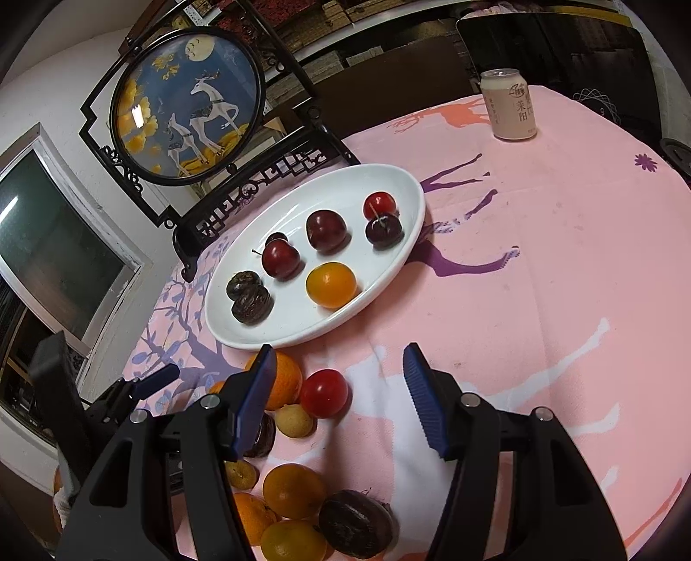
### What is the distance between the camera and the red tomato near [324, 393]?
Relative to the camera, the red tomato near [324, 393] sits at a depth of 0.149 m.

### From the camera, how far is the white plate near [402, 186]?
The camera is separated from the white plate near [402, 186] by 0.250 m.

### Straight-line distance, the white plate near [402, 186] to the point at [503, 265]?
The vector from the white plate near [402, 186] to the point at [503, 265] has a length of 0.132 m.

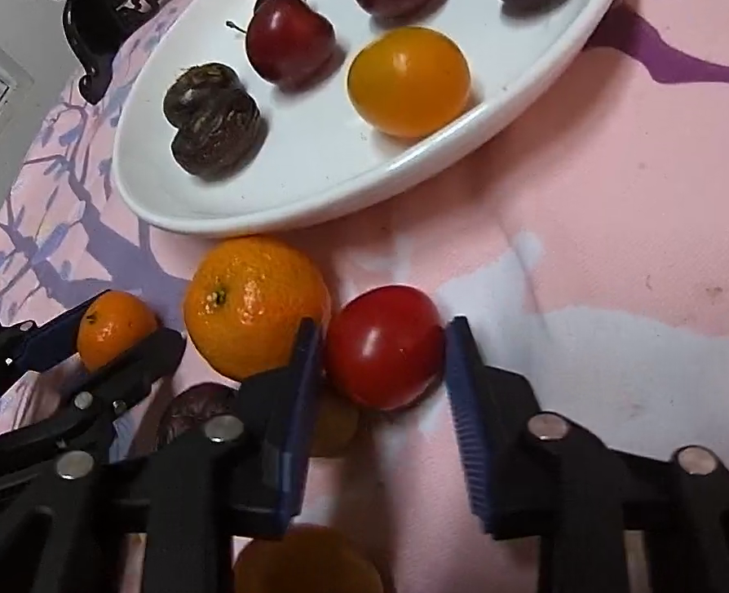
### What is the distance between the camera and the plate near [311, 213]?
Relative to the camera, the plate near [311, 213] sits at a depth of 0.130 m.

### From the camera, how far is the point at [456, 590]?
The camera is separated from the point at [456, 590] by 0.107 m.

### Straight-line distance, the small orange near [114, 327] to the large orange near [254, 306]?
The vector from the small orange near [114, 327] to the large orange near [254, 306] has a length of 0.080 m.

